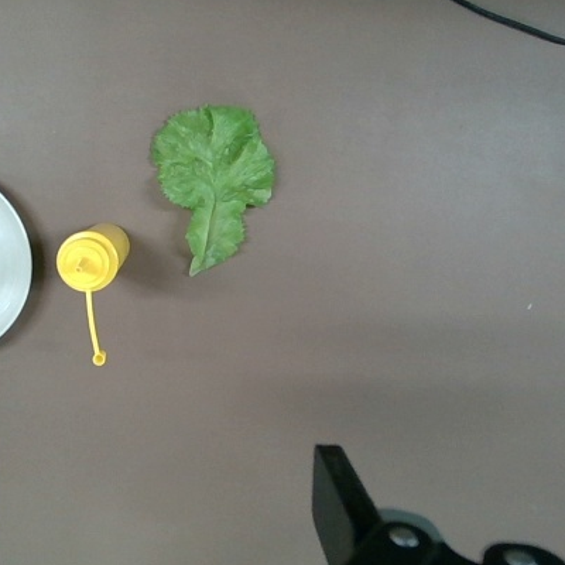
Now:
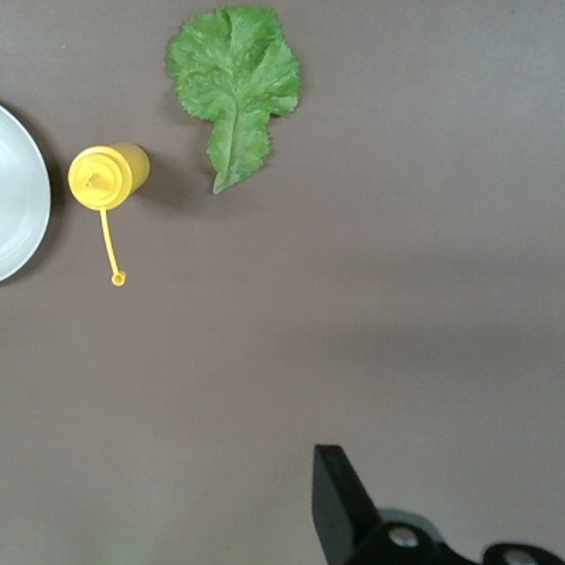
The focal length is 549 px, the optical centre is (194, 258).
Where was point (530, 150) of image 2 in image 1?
[478, 248]
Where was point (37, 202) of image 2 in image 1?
[17, 276]
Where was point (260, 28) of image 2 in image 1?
[239, 127]
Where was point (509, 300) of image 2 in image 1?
[462, 385]
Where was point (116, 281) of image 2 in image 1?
[97, 361]
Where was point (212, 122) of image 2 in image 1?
[192, 209]
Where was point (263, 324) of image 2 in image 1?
[232, 402]
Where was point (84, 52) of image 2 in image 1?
[73, 138]
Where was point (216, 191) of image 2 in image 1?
[192, 273]
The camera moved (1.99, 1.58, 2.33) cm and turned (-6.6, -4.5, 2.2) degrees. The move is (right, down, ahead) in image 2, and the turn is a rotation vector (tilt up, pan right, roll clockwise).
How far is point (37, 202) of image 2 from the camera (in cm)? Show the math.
Same point in image 1: (17, 276)
Lens distortion: small
Corrected for the turn = (17, 276) rotated by (6.6, 4.5, -2.2) degrees = (63, 219)
Disparity in x = 63 - 37 = 26 px
Pixels from centre = 63 - 194 = -131 px
Depth = (focal length * move right - pixels from centre * move ahead) / disparity = (549 * 1.99 - (-131) * 2.33) / 26 = (1092.51 - (-305.23)) / 26 = 1397.74 / 26 = 53.8 cm
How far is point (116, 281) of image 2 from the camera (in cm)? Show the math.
Same point in image 1: (97, 361)
Lens distortion: small
Corrected for the turn = (97, 361) rotated by (6.6, 4.5, -2.2) degrees = (145, 299)
Disparity in x = 145 - 116 = 29 px
Pixels from centre = 145 - 194 = -49 px
Depth = (focal length * move right - pixels from centre * move ahead) / disparity = (549 * 1.99 - (-49) * 2.33) / 29 = (1092.51 - (-114.17)) / 29 = 1206.68 / 29 = 41.6 cm
